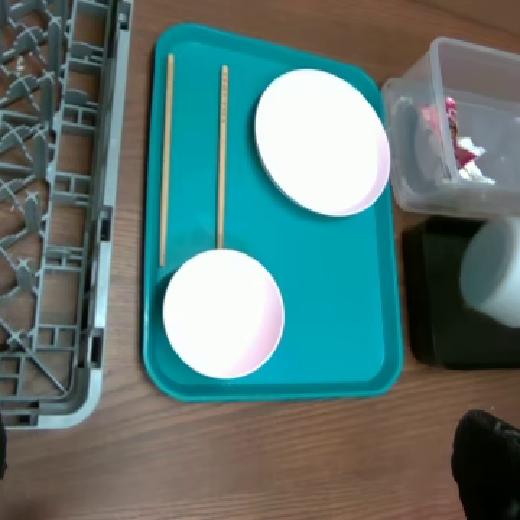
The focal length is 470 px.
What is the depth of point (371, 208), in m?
0.588
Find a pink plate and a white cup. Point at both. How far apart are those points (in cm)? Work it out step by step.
Pink plate: at (224, 304), depth ≈ 46.5 cm
White cup: at (510, 282), depth ≈ 44.0 cm
Gap in the image plane ≈ 27.1 cm
Depth gap = 46.5 − 44.0 = 2.5 cm
Total distance = √(gap in the image plane² + depth gap²) = √(27.1² + 2.5²) = 27.2 cm
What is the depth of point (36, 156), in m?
0.412
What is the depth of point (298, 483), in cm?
48.2
